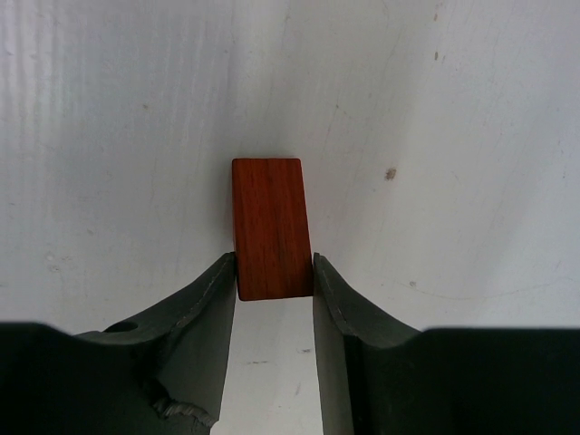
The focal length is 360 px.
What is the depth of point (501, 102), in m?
0.17
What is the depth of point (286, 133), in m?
0.15
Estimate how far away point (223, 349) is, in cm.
11.4
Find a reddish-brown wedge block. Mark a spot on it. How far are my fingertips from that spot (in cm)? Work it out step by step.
Where the fingertips would meet: at (275, 262), depth ≈ 14.9 cm
Reddish-brown wedge block: at (270, 221), depth ≈ 14.2 cm
Ahead = object depth - fingertip depth = 14.2 - 14.9 = -0.7 cm
Right of the fingertips ≈ -0.2 cm
Down from the fingertips ≈ -1.7 cm
Total distance = √(ahead² + right² + down²) = √((-0.7)² + (-0.2)² + (-1.7)²) = 1.8 cm
